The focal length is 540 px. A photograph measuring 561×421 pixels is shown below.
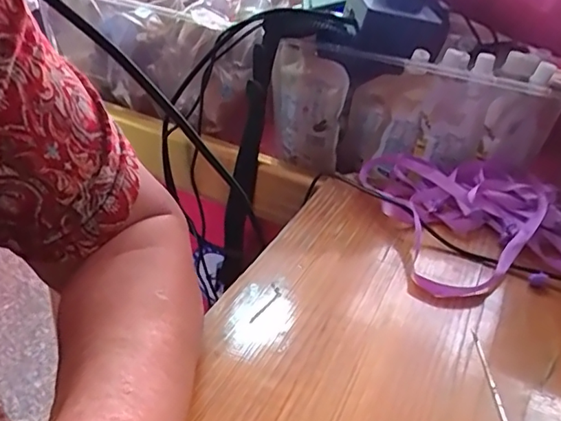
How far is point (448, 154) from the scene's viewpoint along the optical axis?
542mm

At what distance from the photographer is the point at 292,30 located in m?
0.512

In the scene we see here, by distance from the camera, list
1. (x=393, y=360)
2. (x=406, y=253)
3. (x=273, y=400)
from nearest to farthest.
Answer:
(x=273, y=400) < (x=393, y=360) < (x=406, y=253)

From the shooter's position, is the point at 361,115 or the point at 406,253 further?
the point at 361,115

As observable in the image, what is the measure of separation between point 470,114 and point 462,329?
10.08 inches

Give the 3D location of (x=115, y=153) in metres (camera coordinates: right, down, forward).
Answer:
(-0.085, -0.030, 0.280)

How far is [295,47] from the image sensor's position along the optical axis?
1.768 ft

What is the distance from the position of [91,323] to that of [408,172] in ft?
1.116

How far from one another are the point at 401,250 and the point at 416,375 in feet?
0.409

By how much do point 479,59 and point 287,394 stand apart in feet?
1.212

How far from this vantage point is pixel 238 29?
1.724 ft

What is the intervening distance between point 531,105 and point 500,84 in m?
0.042

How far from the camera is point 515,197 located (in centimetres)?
44.8

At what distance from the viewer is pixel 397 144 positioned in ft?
1.796

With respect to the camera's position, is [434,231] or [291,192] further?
[291,192]

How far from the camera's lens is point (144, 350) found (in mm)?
210

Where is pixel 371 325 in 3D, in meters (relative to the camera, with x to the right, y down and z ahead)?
(0.054, 0.069, 0.324)

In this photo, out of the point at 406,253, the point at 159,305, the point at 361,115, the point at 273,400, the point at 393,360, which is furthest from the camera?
the point at 361,115

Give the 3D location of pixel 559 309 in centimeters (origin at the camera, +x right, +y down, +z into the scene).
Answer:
(18.5, 6.6, 35.9)

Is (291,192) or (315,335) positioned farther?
(291,192)

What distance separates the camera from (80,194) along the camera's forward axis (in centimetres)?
26.3

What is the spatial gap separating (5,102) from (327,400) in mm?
202

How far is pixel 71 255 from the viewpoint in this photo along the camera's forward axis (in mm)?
279
